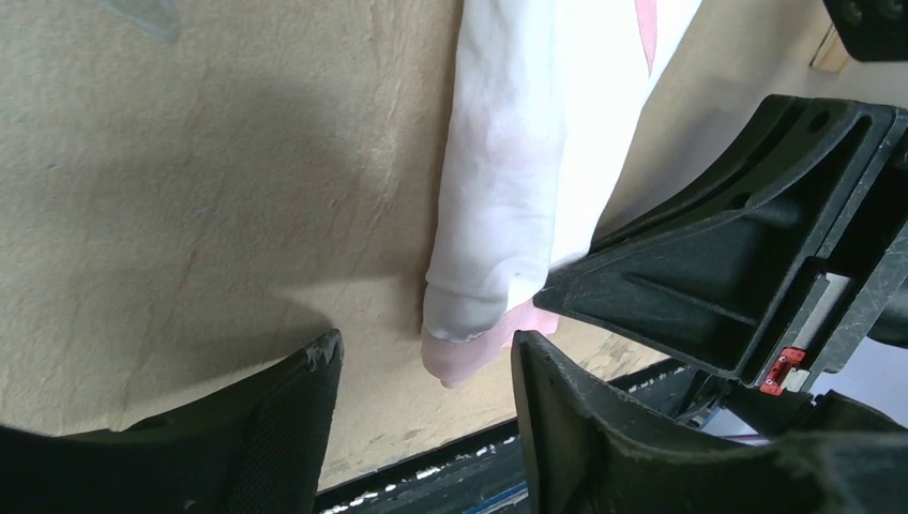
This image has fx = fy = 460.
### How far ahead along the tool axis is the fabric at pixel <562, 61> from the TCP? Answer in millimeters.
About 36 millimeters

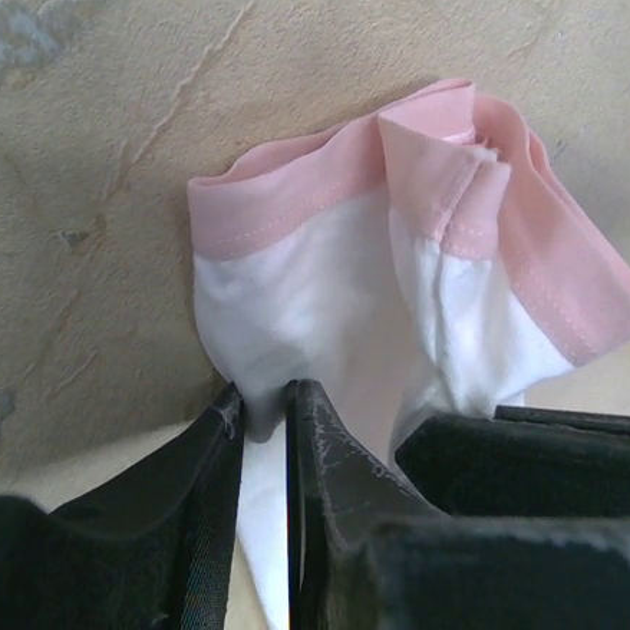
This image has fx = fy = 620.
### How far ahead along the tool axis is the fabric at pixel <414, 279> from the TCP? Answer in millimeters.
About 6 millimeters

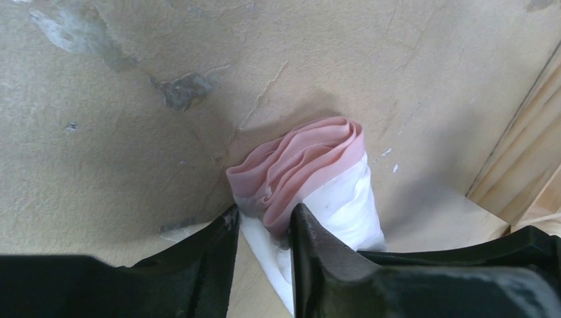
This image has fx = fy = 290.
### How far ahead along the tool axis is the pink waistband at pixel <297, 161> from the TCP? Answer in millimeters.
About 12 millimeters

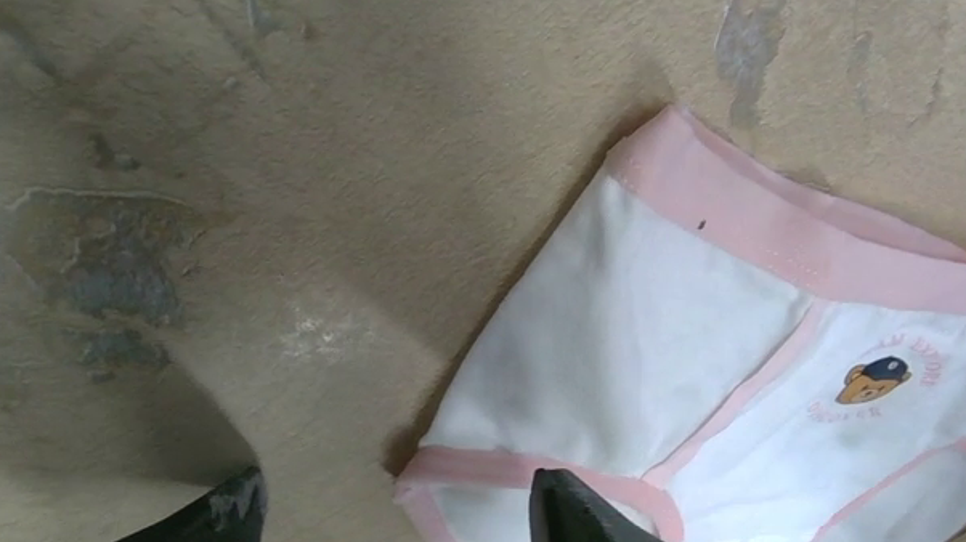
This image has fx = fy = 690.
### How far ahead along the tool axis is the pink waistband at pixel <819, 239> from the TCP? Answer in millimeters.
About 43 millimeters

